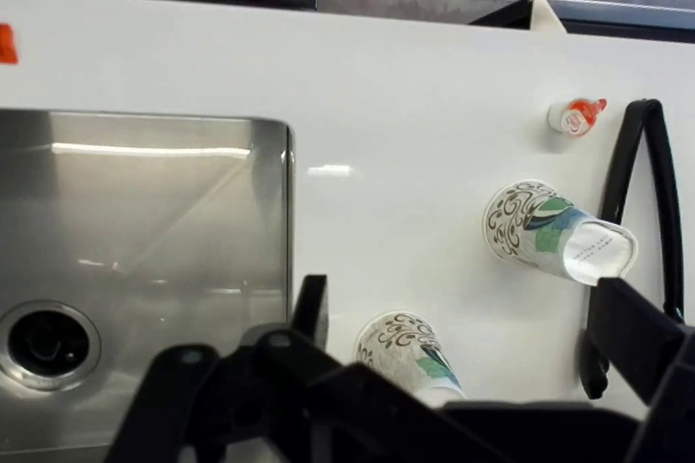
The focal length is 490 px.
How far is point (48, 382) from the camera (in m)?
0.612
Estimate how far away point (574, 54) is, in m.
0.441
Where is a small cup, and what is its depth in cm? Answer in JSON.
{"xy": [542, 233], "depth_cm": 38.7}
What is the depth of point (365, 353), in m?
0.456
